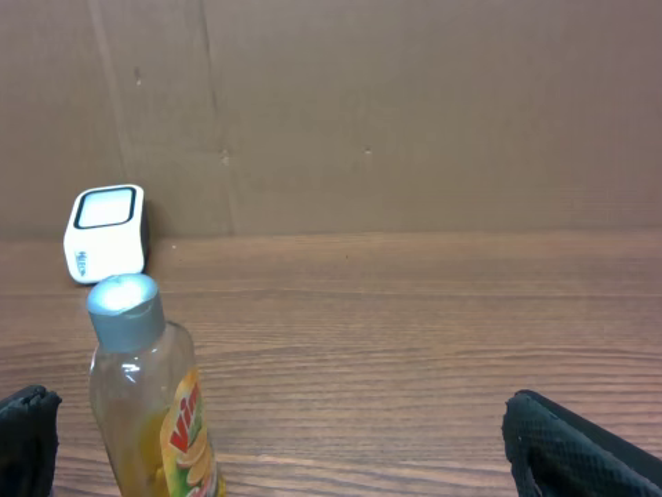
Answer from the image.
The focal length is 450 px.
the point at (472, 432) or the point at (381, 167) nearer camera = The point at (472, 432).
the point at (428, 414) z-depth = 34 cm.
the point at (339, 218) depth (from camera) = 64 cm.
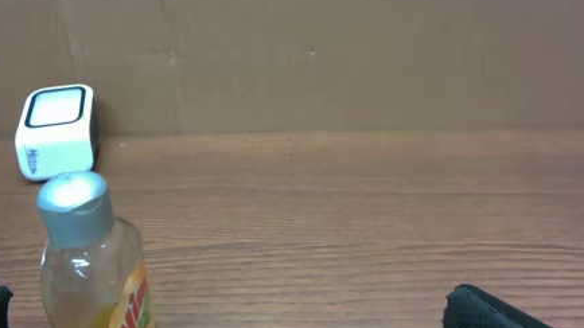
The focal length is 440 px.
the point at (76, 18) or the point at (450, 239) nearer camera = The point at (450, 239).
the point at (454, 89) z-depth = 61 cm.
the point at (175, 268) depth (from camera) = 38 cm.
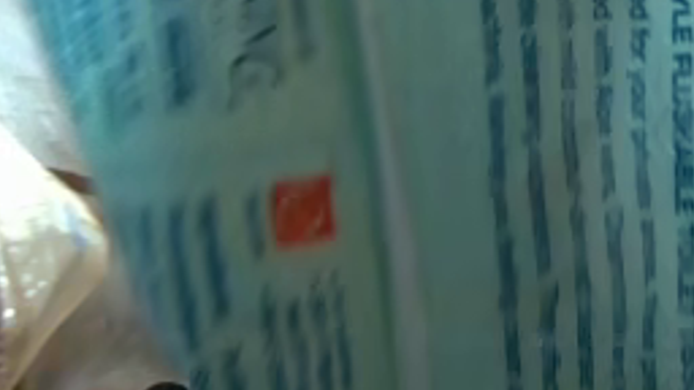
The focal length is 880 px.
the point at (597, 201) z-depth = 7 cm.
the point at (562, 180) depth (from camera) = 7 cm.
